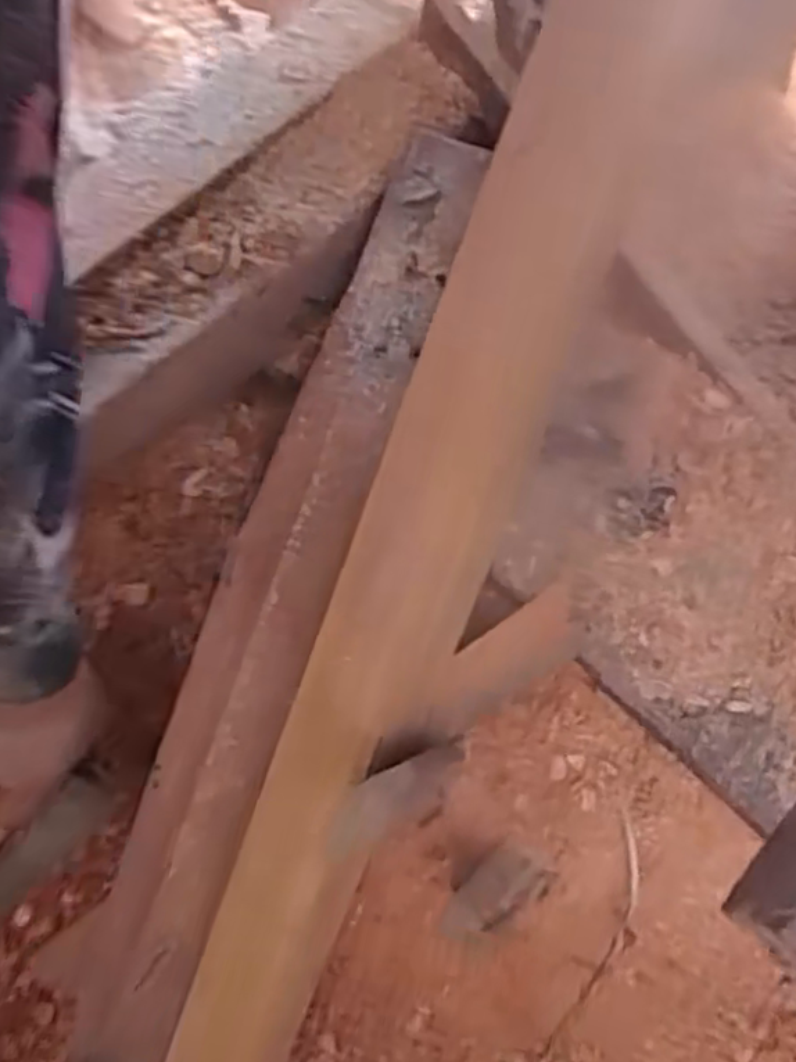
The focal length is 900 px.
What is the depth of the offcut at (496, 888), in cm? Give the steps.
Edge pixels: (446, 933), (532, 854)
Physical size ≈ 6.3 cm
Size in pixels = √((532 - 446)² + (933 - 854)²) = 117 px
Depth = focal length · physical size / size in pixels = 900 · 6.3 / 117 = 48.5 cm
